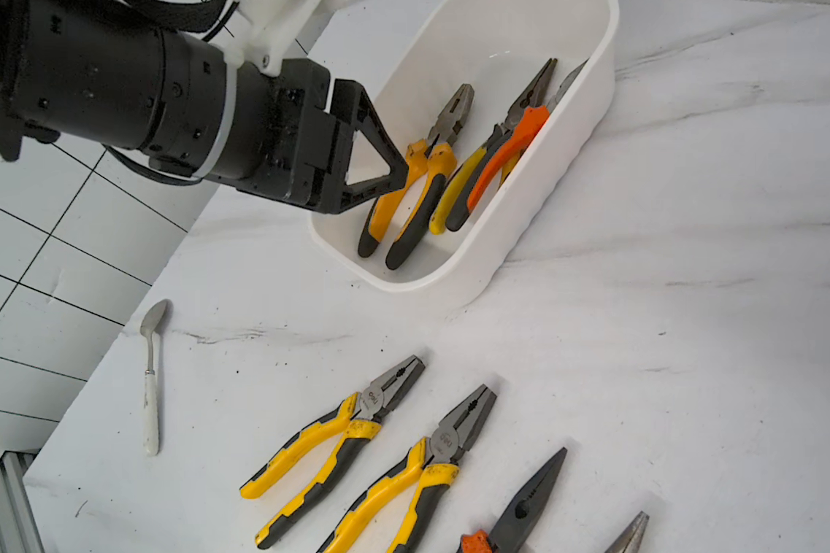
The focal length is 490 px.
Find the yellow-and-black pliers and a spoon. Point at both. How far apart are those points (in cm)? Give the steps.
Yellow-and-black pliers: pixel (365, 408), depth ~ 36.4 cm
Spoon: pixel (160, 308), depth ~ 55.4 cm
Gap across the image ~ 26.4 cm
Depth gap = 55.4 - 36.4 = 19.0 cm
Distance = sqrt(gap across the image**2 + depth gap**2) = sqrt(26.4**2 + 19.0**2) = 32.5 cm
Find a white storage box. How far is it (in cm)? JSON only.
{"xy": [516, 19], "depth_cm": 40.5}
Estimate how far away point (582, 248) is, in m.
0.34
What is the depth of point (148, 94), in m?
0.20
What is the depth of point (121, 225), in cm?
60.2
